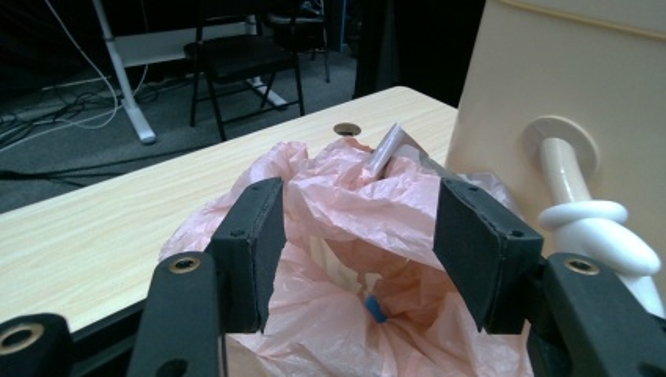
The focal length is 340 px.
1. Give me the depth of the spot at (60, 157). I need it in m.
Approximately 1.531 m.
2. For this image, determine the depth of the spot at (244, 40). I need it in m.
About 1.638 m from the camera.
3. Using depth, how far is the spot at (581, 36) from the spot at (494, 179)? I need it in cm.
Around 8.2 cm, point to point.
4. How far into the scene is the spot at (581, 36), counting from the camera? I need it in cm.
13.8 cm, roughly.
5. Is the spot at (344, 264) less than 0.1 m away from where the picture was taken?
no
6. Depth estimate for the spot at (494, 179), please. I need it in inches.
It's roughly 7.7 in from the lens.
